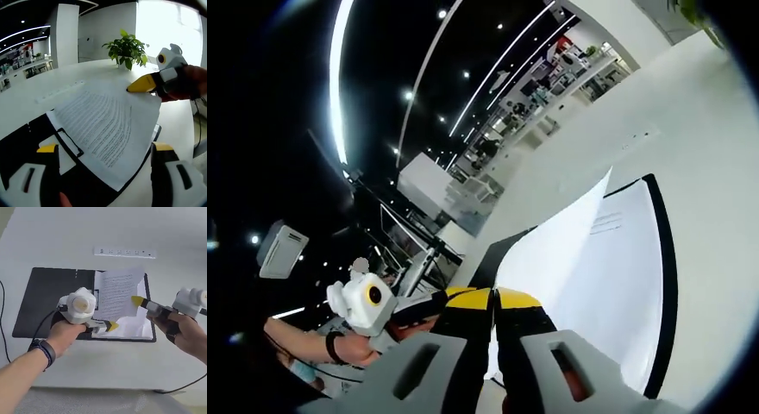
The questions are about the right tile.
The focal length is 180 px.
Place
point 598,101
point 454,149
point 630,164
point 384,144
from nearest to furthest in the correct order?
point 630,164, point 598,101, point 384,144, point 454,149

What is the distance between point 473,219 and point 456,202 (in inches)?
24.01

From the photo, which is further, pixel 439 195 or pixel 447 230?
pixel 439 195

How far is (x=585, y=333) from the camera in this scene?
141mm

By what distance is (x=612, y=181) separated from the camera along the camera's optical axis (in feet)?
0.921

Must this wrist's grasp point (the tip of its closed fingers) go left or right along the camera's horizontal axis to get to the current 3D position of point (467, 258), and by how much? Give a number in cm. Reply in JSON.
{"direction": "left", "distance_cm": 9.1}

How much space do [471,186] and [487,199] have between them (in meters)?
0.425

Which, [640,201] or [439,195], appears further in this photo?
[439,195]

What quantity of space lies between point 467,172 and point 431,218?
1.633 meters

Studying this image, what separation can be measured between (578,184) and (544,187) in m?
0.167

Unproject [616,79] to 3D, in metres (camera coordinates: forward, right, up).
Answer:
(2.285, 2.582, 2.703)

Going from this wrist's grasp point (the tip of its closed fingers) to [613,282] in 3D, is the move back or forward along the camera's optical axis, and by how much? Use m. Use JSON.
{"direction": "forward", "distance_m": 0.034}

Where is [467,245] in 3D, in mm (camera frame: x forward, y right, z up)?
(2126, -262, -408)

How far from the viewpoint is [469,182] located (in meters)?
3.526

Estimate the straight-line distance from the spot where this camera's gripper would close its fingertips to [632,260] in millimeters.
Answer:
160

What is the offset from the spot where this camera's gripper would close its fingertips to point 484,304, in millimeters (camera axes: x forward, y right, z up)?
(-39, -7, 13)

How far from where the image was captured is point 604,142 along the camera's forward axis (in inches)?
15.22

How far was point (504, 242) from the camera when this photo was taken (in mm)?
517

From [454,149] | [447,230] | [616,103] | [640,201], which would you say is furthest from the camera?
[454,149]

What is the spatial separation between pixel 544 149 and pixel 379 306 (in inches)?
37.29

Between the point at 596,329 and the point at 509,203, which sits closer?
the point at 596,329

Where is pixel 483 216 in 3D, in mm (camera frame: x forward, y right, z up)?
(4077, -146, -114)

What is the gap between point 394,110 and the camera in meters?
2.723

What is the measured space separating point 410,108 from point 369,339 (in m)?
3.744

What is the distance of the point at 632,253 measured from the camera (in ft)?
0.530

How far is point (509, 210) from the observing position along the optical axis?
2.287 feet

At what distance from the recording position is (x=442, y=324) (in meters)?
0.066
